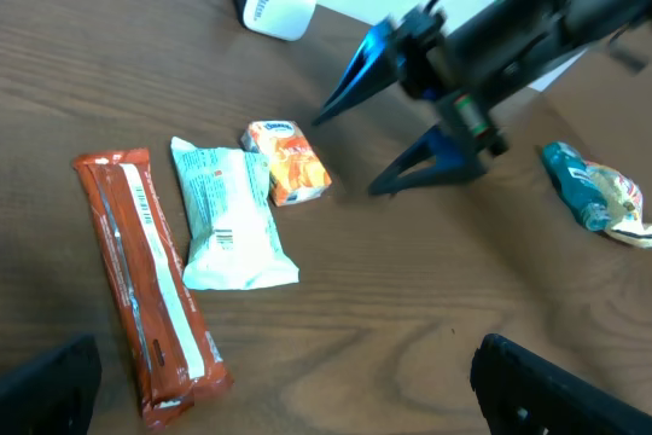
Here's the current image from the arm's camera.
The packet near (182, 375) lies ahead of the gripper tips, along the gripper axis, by 0.080 metres.
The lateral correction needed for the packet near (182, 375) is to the left.
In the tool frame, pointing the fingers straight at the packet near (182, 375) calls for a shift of 0.053 metres left and 0.095 metres down.
